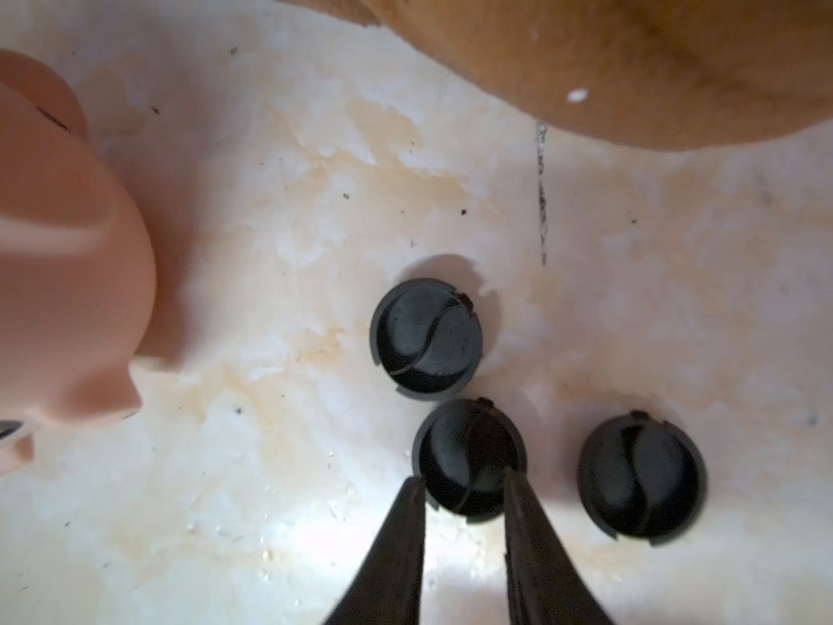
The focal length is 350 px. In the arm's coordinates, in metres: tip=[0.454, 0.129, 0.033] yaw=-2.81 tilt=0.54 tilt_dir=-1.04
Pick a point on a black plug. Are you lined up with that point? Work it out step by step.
Black plug: pixel (468, 460)
Spot straight below the gripper: (469, 477)
Error right in the image: about 0.000 m
Error up in the image: about 0.005 m
Image right, in the arm's axes = (cos(yaw), sin(yaw)) = (cos(-2.81), sin(-2.81)) = (-0.946, -0.326)
Image up, in the arm's axes = (-sin(yaw), cos(yaw)) = (0.326, -0.946)
Move = error right * image right + error up * image up = 0.000 * (-0.946, -0.326) + 0.005 * (0.326, -0.946) = (0.002, -0.005) m
Target = tip + move = (0.454, 0.129) + (0.002, -0.005) = (0.456, 0.124) m
Length of the move = sqrt(0.002^2 + (-0.005)^2) = 0.005 m
Lined up (within 0.02 m)? 0.005 < 0.02, so yes
